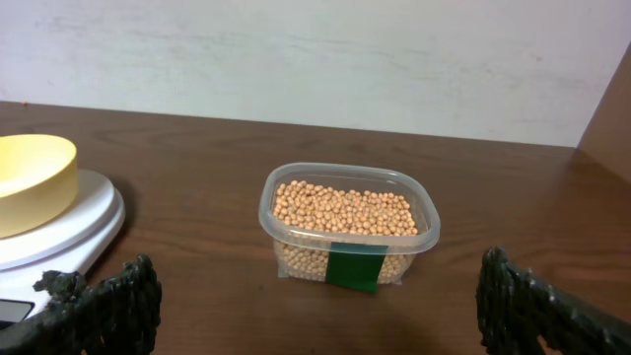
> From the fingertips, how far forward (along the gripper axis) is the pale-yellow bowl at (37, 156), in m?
about 0.222 metres
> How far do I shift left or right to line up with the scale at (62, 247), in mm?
210 millimetres to the left
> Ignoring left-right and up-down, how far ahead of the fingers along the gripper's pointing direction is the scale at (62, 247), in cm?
about 14.3 centimetres
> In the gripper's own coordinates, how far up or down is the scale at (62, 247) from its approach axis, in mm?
93 millimetres down
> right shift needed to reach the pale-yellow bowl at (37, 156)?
nope
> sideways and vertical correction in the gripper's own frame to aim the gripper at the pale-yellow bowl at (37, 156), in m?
0.276 metres to the left / 0.042 metres down
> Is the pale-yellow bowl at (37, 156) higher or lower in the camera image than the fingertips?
higher
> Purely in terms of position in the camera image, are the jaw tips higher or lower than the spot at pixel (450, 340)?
higher
